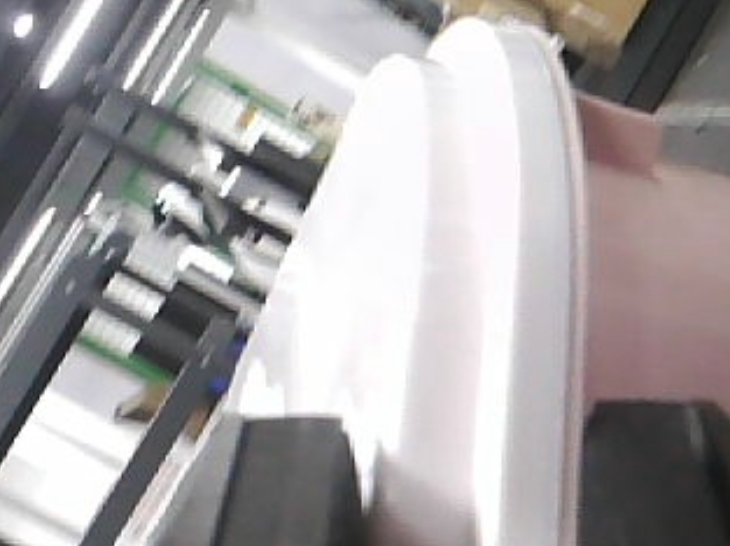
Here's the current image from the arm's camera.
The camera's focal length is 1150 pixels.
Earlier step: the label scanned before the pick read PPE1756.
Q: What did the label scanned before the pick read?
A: It read PPE1756.
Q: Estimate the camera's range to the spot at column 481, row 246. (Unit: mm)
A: 128 mm
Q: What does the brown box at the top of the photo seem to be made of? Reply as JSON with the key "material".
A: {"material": "cardboard"}
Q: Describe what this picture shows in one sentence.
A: A close, tilted and blurry view from a gripper shows a large, glossy white and pale pink object with a curved rim, with dark metal frames and cluttered shelves in the background.
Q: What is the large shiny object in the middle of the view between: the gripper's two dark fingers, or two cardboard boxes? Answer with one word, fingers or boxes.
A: Fingers
